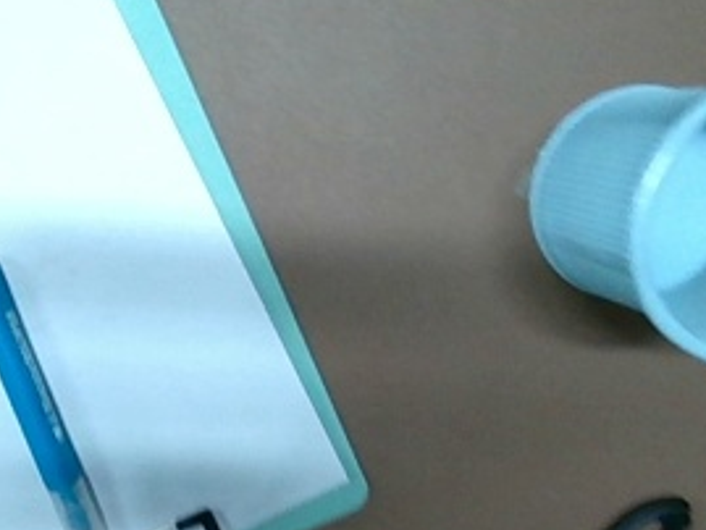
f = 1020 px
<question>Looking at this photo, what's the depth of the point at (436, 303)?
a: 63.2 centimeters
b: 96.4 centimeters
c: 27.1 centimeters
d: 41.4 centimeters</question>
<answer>d</answer>
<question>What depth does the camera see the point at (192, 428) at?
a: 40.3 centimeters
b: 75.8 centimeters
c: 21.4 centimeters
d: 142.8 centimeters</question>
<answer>a</answer>
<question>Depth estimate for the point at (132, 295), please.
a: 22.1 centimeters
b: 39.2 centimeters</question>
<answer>b</answer>
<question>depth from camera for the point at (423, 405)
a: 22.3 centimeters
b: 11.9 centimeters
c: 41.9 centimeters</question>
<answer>c</answer>
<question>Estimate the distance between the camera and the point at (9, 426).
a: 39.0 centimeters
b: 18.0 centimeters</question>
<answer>a</answer>
